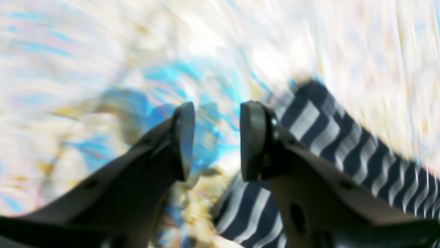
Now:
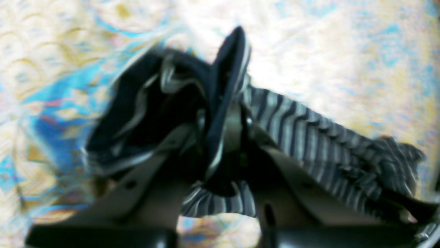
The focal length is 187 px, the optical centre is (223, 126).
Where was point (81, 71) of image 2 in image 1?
[195, 51]
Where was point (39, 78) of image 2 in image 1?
[152, 49]
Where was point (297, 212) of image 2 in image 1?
on the gripper
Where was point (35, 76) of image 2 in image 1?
[150, 47]
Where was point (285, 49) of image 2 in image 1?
[424, 74]
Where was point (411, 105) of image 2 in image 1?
out of view
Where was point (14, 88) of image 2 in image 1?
[126, 55]
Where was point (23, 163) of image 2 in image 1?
[111, 140]
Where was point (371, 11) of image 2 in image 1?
out of view
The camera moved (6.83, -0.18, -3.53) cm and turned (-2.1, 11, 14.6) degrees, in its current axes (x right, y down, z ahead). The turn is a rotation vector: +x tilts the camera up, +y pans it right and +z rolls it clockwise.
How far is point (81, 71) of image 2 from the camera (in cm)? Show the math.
In image 1: (195, 51)
Lens distortion: small
Corrected for the turn = (195, 51) rotated by (2.1, -11, -14.6) degrees = (136, 53)
Disparity in x = 136 − 81 = 55 px
Pixels from centre = 136 − 223 = -87 px
Depth = (focal length × move right − pixels from centre × move ahead) / disparity = (187 × 6.83 − (-87) × (-3.53)) / 55 = (1277.21 − 307.11) / 55 = 970.1 / 55 = 17.6 cm
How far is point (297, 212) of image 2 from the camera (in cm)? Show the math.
In image 1: it moves with the camera, so can't triangulate
Depth ≈ 5.8 cm
